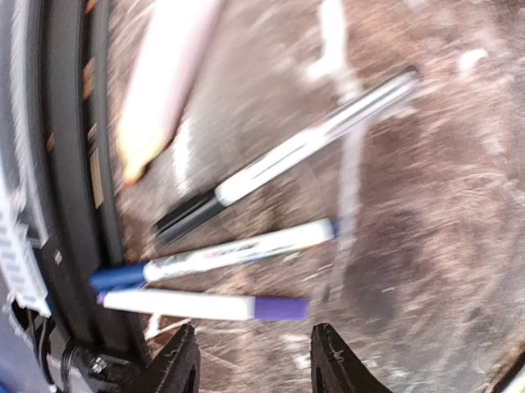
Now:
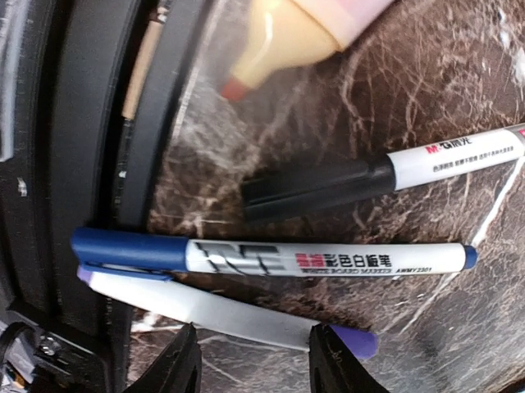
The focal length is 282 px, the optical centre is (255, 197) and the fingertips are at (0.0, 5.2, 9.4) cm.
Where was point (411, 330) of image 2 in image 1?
[347, 297]
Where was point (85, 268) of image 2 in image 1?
[100, 293]
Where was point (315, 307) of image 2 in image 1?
[248, 289]
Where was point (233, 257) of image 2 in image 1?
[171, 264]
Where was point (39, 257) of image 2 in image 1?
[78, 299]
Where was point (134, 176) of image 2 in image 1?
[112, 235]
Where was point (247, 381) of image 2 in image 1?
[242, 364]
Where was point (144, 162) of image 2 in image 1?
[113, 227]
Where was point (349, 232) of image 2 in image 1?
[237, 232]
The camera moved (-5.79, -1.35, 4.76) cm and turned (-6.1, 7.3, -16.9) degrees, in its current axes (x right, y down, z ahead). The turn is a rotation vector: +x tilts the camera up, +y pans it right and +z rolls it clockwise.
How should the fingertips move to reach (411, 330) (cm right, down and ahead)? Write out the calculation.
In image 1: (347, 297)
Lens distortion: too large to triangulate
Depth by eye ≈ 10.9 cm
Right of the camera ≈ 7.4 cm
Down from the camera ≈ 6.4 cm
Offset = (right, down, depth) - fingertips = (7.4, 6.4, 10.9) - (0.0, 5.2, 9.4) = (7.4, 1.2, 1.5) cm
Between the fingers? no
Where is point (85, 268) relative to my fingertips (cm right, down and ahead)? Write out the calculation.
In image 1: (100, 293)
Lens distortion: large, but it mostly cancels out here
With the camera's turn undone = (100, 293) rotated by (6.1, -7.3, 16.9) degrees = (35, 211)
Disparity in y = 211 - 268 = -57 px
Pixels from centre = 211 - 197 = 14 px
Depth = (focal length · move down - pixels from centre · move ahead) / disparity = (282 · (-1.35) - 14 · 4.76) / (-57) = (-380.7 - 66.64) / (-57) = -447.34 / (-57) = 7.8 cm
Right of the camera ≈ -5.5 cm
Down from the camera ≈ 2.3 cm
Offset = (right, down, depth) - fingertips = (-5.5, 2.3, 7.8) - (0.0, 5.2, 9.4) = (-5.5, -2.9, -1.6) cm
Between the fingers? no
